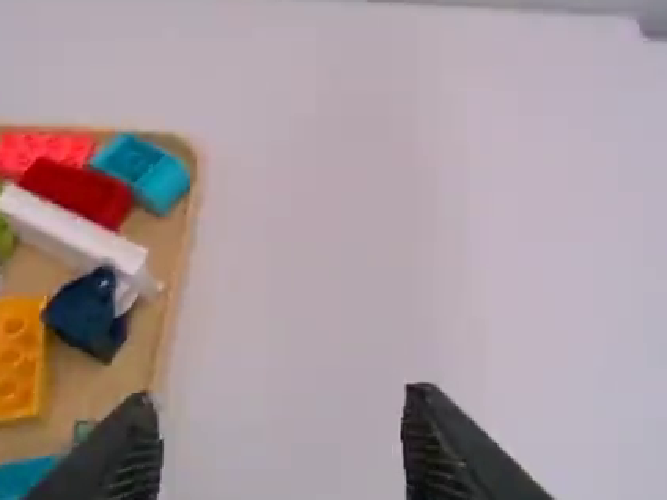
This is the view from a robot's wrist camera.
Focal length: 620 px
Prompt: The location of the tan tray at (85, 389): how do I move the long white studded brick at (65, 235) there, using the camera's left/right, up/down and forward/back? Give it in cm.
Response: Right by 1.4cm, down by 7.7cm and back by 1.2cm.

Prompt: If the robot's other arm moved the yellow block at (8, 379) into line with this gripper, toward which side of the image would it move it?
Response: Right.

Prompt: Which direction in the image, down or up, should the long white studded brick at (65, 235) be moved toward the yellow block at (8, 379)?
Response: Down.

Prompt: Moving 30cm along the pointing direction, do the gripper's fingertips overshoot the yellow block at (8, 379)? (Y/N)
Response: Y.

